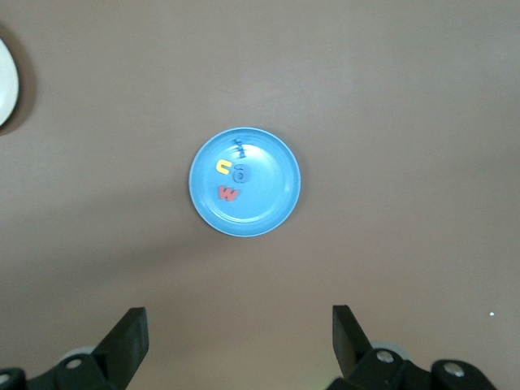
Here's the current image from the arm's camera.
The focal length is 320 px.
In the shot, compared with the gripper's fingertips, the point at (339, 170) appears higher.
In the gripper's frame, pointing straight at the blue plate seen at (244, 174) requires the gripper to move up.
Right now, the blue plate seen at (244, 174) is 0.427 m from the gripper tips.
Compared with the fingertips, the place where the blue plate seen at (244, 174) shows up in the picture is higher.
